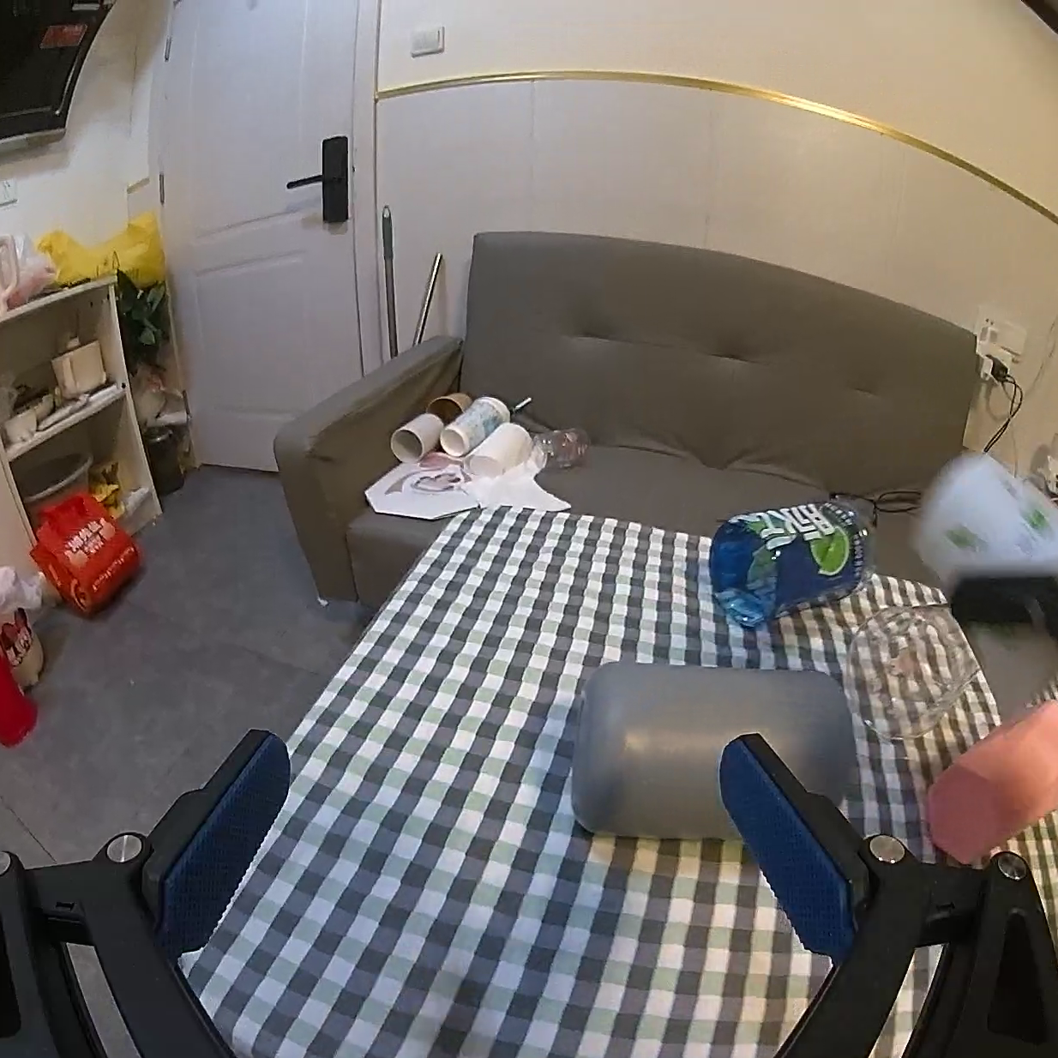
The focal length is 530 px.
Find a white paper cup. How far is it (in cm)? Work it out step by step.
Pixel: (416, 439)
Endpoints: (394, 454), (441, 421)
Span in pixels = √((441 - 394)² + (454 - 421)²) = 57 px
True span ≈ 10.9 cm
Distance from the camera = focal length · true span / span in pixels = 530 · 10.9 / 57 = 101.4 cm
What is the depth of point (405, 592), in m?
0.321
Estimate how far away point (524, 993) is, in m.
0.143
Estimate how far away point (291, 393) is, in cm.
143.1
